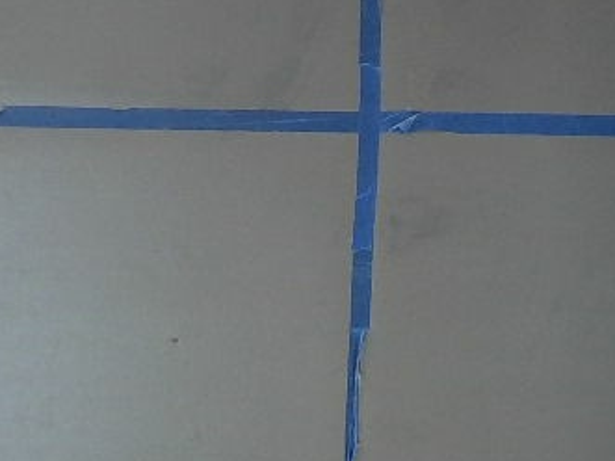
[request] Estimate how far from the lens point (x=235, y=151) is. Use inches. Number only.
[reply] 16.6
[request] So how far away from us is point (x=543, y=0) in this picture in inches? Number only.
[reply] 16.3
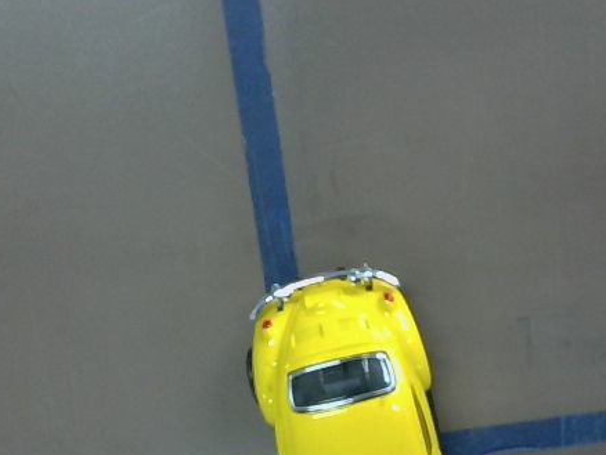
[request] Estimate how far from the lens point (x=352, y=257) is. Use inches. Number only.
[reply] 7.3
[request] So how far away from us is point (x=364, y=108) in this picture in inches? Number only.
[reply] 7.1
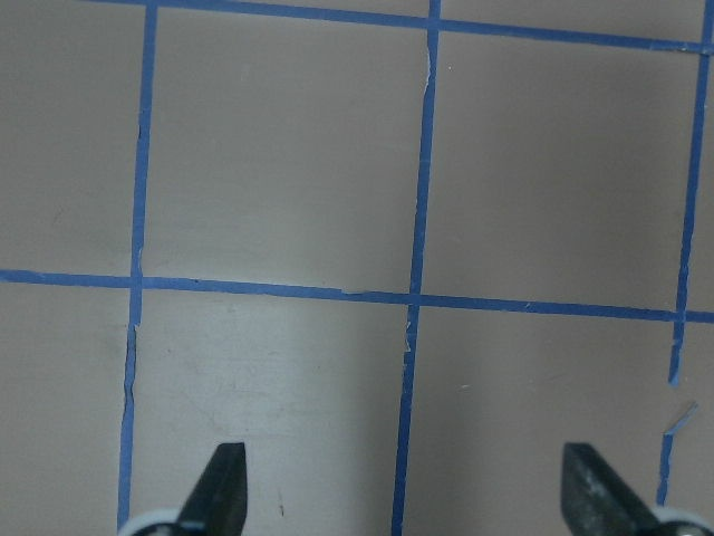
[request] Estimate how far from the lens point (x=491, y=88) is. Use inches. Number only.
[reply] 17.8
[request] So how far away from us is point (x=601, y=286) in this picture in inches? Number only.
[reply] 18.2
